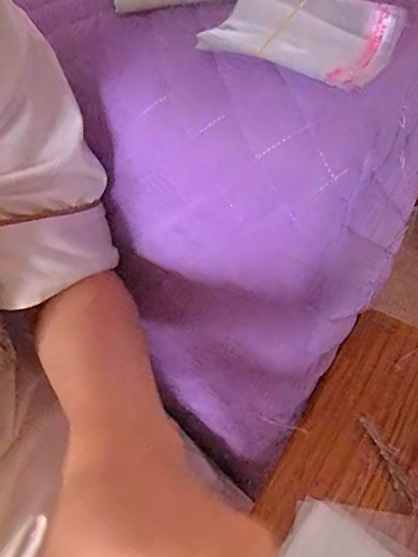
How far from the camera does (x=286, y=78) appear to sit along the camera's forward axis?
257mm

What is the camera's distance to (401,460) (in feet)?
1.148

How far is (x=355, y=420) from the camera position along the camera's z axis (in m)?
0.369

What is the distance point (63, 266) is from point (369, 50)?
21.0 centimetres

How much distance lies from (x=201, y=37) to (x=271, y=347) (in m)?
0.203

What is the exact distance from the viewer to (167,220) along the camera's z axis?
315 millimetres

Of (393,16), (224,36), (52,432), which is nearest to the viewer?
(393,16)

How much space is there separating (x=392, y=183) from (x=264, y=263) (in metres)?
0.094

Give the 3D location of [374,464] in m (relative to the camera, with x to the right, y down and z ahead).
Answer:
(0.123, 0.138, 0.351)

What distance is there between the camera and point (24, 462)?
1.030 feet

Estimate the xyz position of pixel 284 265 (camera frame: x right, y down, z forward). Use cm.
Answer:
(4.5, -0.8, 27.8)

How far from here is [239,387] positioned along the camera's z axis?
14.28 inches

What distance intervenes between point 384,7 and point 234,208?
13.3 cm

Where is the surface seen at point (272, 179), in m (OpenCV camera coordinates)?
(0.034, -0.053, 0.251)

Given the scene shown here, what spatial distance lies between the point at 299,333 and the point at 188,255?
0.295ft

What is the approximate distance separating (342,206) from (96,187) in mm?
161

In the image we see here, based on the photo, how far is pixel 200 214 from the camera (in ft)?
0.970

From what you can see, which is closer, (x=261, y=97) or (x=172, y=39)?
(x=261, y=97)

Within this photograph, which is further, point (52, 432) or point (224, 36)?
point (52, 432)

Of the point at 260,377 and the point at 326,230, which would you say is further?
the point at 260,377

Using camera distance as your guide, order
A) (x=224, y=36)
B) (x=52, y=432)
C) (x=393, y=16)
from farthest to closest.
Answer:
(x=52, y=432), (x=224, y=36), (x=393, y=16)

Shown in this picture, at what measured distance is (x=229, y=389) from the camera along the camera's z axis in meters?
0.369

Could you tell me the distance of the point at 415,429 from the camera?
0.358 meters
